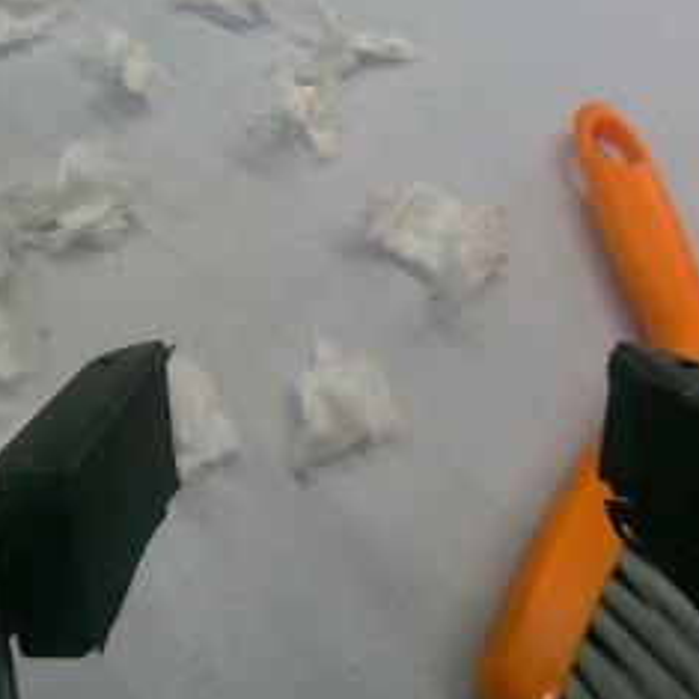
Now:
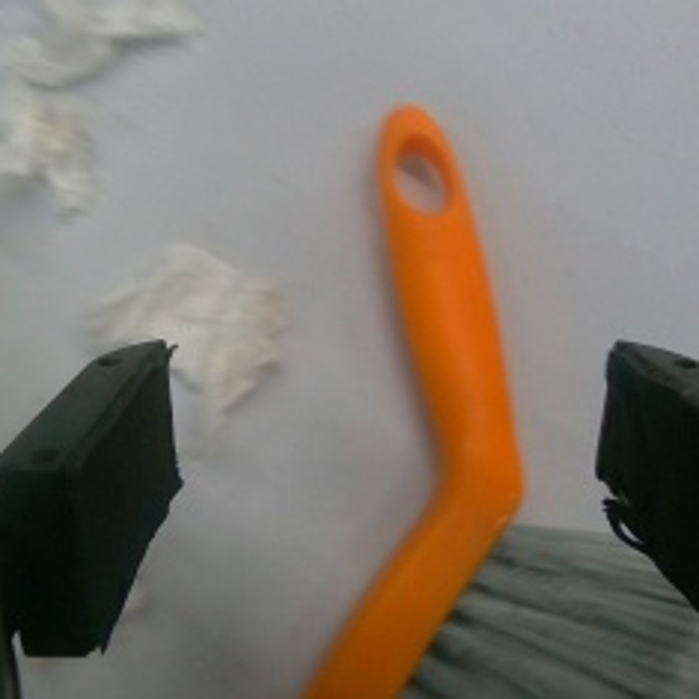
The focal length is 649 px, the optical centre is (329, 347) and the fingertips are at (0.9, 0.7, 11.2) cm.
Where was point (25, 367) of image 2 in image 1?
[285, 257]
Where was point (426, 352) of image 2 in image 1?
[626, 259]
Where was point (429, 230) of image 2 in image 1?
[620, 177]
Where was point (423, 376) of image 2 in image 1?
[625, 277]
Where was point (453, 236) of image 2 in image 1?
[640, 182]
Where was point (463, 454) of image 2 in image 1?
[669, 334]
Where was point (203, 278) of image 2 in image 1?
[437, 204]
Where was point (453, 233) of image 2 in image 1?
[640, 180]
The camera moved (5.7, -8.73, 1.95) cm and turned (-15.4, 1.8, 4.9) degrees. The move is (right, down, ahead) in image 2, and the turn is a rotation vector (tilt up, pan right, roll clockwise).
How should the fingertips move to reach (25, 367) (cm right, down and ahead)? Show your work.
In image 1: (285, 257)
Lens distortion: small
Without the rotation = (285, 257) rotated by (15.4, -1.8, -4.9) degrees = (244, 73)
Shift in y = 73 − 367 = -294 px
Pixels from centre = 73 − 347 = -274 px
Depth = (focal length × move down − pixels from centre × move ahead) / shift = (649 × (-8.73) − (-274) × 1.95) / (-294) = (-5665.77 − (-534.3)) / (-294) = -5131.47 / (-294) = 17.5 cm
Right of the camera = (x − centre x) × depth / focal length = (25 − 329) × 17.5 / 649 = -8.2 cm
Down from the camera = (y − centre y) × depth / focal length = (367 − 347) × 17.5 / 649 = 0.5 cm
From the fingertips = (right, down, depth) − fingertips = (-8.2, 0.5, 17.5) − (0.9, 0.7, 11.2) = (-9.1, -0.2, 6.3) cm
Between the fingers? no
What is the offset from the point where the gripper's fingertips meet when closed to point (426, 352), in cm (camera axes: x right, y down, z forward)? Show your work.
In image 1: (626, 259)
Lens distortion: small
Without the rotation = (626, 259) rotated by (15.4, -1.8, -4.9) degrees = (608, 46)
Shift in y = 46 − 352 = -306 px
Pixels from centre = 46 − 347 = -301 px
Depth = (focal length × move down − pixels from centre × move ahead) / shift = (649 × (-8.73) − (-301) × 1.95) / (-306) = (-5665.77 − (-586.95)) / (-306) = -5078.82 / (-306) = 16.6 cm
Right of the camera = (x − centre x) × depth / focal length = (426 − 329) × 16.6 / 649 = 2.5 cm
Down from the camera = (y − centre y) × depth / focal length = (352 − 347) × 16.6 / 649 = 0.1 cm
From the fingertips = (right, down, depth) − fingertips = (2.5, 0.1, 16.6) − (0.9, 0.7, 11.2) = (1.6, -0.6, 5.4) cm
Between the fingers? no
